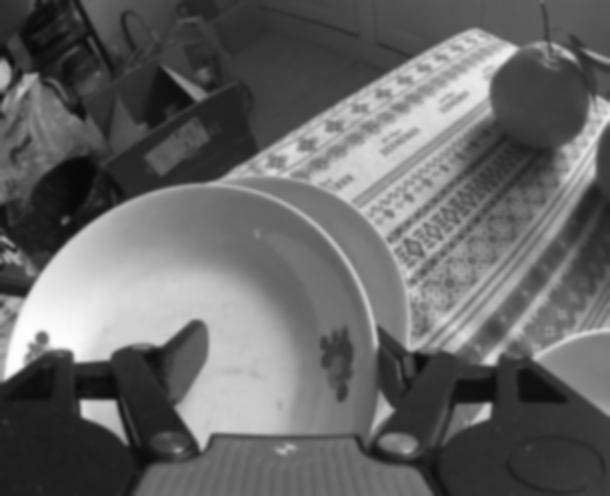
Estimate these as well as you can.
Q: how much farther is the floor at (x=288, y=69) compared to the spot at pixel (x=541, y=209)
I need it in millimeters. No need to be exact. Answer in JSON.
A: {"estimate_mm": 1098}
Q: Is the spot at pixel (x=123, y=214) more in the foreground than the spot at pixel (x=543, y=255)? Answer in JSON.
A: {"estimate": true}
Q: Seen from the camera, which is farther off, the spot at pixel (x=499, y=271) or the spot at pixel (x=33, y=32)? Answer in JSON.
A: {"estimate": "spot at pixel (x=33, y=32)"}
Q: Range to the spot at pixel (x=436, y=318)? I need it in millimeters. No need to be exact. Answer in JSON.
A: {"estimate_mm": 203}
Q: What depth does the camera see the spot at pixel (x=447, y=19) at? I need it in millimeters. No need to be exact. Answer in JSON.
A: {"estimate_mm": 872}
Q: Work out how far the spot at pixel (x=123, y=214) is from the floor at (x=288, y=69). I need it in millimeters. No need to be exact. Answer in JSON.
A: {"estimate_mm": 1321}
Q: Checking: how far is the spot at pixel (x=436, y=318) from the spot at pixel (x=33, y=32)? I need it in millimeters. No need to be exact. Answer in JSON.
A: {"estimate_mm": 1467}
